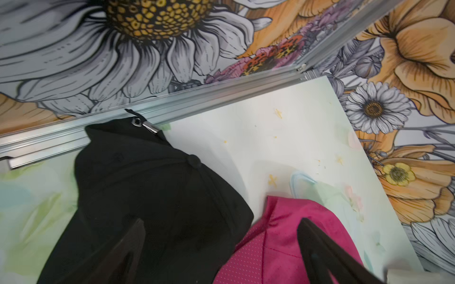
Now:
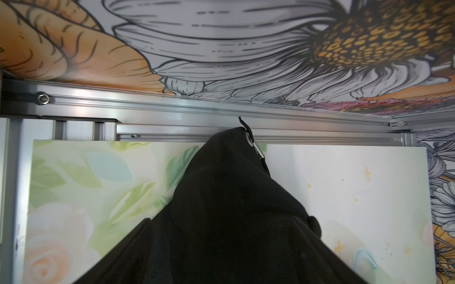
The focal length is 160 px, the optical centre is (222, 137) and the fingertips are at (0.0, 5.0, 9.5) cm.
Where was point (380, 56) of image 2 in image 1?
[185, 20]
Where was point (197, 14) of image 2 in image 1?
out of view
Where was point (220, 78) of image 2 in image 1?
[89, 84]
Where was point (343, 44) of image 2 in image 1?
[139, 20]
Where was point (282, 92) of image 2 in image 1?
[167, 77]
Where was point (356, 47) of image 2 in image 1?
[153, 19]
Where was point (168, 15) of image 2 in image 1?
out of view
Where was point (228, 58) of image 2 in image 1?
[68, 63]
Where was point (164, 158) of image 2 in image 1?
[65, 168]
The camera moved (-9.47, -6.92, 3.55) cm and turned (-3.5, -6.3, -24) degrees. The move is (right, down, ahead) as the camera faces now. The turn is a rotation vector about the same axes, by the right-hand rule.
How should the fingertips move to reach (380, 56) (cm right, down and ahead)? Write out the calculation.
Match in image 1: (185, 20)
Lens distortion: small
With the camera's turn undone = (185, 20) rotated by (3.5, 6.3, 24) degrees = (256, 3)
Disparity in x = 256 - 380 = -124 px
Pixels from centre = 256 - 222 = 34 px
Depth = (focal length · move right - pixels from centre · move ahead) / disparity = (160 · (-9.47) - 34 · 3.55) / (-124) = (-1515.2 - 120.7) / (-124) = -1635.9 / (-124) = 13.2 cm
Right of the camera ≈ 13.1 cm
Down from the camera ≈ -6.2 cm
From the fingertips = (right, down, depth) - fingertips = (13.1, -6.2, 13.2) - (0.0, 5.0, 9.5) = (13.1, -11.2, 3.7) cm
Between the fingers? no
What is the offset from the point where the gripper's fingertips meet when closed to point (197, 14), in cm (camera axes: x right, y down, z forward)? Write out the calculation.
Match in image 1: out of view, so can't triangulate
Depth ≈ 8.4 cm
Right of the camera ≈ -1.3 cm
Down from the camera ≈ -6.1 cm
From the fingertips = (right, down, depth) - fingertips = (-1.3, -6.1, 8.4) - (0.0, 5.0, 9.5) = (-1.3, -11.1, -1.1) cm
Between the fingers? no
